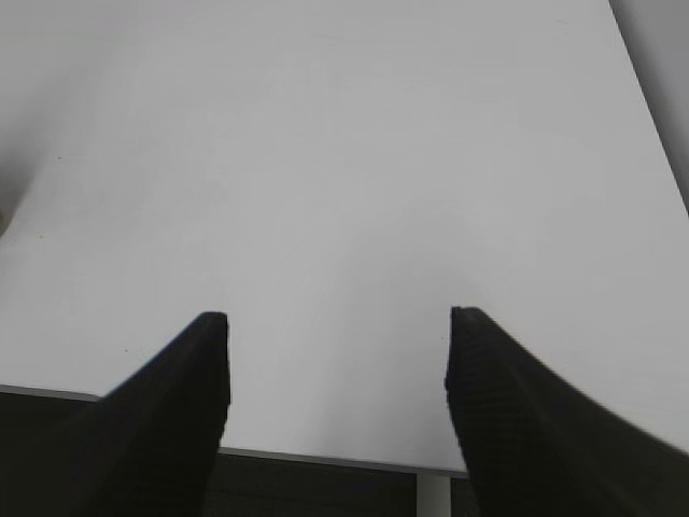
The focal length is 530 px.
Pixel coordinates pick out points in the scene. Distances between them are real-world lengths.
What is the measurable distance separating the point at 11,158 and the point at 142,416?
47.8 cm

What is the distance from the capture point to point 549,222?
43.7cm

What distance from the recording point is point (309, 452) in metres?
0.331

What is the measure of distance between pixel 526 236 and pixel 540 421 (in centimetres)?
37.3

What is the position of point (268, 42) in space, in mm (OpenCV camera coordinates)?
(-84, -210, 567)

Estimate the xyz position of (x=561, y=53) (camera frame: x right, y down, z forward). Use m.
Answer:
(0.228, -0.197, 0.566)

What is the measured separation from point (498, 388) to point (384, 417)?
27.0 cm

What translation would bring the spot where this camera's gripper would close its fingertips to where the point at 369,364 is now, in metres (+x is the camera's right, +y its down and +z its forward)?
(0.017, 0.061, 0.243)

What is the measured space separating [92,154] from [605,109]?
48.1 centimetres

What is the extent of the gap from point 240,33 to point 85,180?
0.237 m

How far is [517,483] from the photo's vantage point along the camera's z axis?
0.082 m

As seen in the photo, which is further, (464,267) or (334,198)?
(334,198)

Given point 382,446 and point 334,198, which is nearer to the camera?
point 382,446

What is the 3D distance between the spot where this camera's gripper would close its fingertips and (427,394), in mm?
251

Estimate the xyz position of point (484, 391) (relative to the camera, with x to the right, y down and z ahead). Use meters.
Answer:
(0.025, 0.028, 0.097)

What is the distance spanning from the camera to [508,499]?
0.086m

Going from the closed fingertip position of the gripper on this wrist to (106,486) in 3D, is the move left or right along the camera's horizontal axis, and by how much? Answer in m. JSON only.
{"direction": "left", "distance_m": 0.026}

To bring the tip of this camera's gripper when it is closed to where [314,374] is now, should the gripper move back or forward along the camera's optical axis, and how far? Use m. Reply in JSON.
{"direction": "forward", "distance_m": 0.238}

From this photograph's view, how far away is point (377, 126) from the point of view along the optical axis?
0.498 meters

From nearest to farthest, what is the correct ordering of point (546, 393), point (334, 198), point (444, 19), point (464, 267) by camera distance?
1. point (546, 393)
2. point (464, 267)
3. point (334, 198)
4. point (444, 19)

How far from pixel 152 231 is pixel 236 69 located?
0.681 feet

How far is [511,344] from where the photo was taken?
0.329 ft

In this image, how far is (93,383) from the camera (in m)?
0.352

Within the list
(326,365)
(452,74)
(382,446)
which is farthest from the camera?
(452,74)

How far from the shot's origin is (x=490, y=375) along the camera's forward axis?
9.3 centimetres

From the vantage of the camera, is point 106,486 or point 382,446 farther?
point 382,446

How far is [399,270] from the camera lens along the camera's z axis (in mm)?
407
